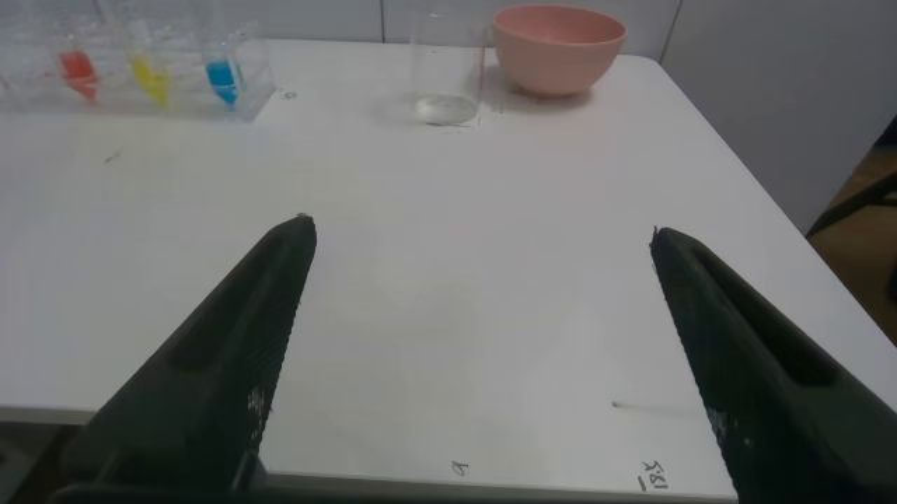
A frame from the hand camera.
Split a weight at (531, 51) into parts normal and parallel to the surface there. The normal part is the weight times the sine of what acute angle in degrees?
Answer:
17
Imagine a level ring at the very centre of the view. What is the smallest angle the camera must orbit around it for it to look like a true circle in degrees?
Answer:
48
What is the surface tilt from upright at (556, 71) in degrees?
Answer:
20
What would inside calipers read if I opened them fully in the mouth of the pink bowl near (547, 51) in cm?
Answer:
13.9
